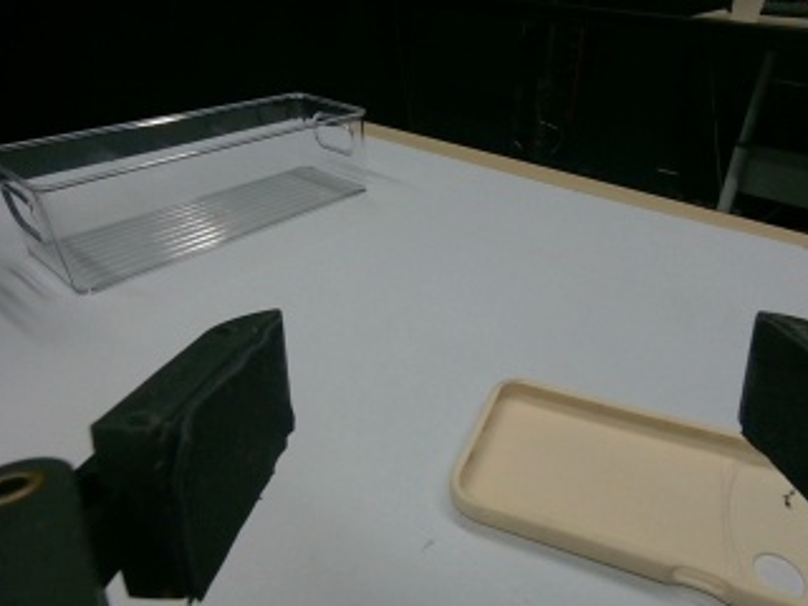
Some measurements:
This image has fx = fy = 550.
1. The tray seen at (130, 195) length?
25.7 centimetres
